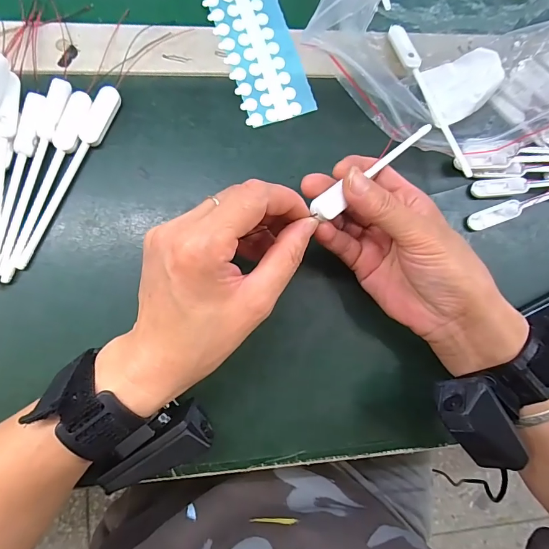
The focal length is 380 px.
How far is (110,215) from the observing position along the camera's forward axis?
281 mm

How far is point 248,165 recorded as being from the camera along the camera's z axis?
29.9cm

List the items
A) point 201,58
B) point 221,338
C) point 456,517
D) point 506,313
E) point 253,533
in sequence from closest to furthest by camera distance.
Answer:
point 221,338 < point 506,313 < point 253,533 < point 201,58 < point 456,517

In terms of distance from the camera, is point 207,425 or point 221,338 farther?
point 207,425

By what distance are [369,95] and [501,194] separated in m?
0.141

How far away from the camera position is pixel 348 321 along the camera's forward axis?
290 mm

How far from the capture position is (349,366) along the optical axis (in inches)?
11.49

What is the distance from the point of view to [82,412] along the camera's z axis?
195 millimetres

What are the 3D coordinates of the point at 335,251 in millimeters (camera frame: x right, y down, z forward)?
(41, -16, 257)

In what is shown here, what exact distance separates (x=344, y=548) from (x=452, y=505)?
3.205 feet

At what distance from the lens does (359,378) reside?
293 mm

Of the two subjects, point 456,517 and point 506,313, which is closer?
point 506,313

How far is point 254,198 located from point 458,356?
17.3 centimetres

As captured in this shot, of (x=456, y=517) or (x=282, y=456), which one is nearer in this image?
(x=282, y=456)

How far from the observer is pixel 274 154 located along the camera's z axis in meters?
0.303

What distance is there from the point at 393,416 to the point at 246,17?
0.338 m

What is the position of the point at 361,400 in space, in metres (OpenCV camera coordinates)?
(0.067, 0.097, 0.293)

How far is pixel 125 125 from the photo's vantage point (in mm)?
291

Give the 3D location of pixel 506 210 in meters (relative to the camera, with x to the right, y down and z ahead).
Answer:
(0.189, -0.052, 0.311)

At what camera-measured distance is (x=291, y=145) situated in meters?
0.305

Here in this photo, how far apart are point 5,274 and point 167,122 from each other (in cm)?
16.1

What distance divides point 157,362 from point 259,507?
19.2 cm

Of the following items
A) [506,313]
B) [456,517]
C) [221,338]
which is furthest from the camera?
[456,517]
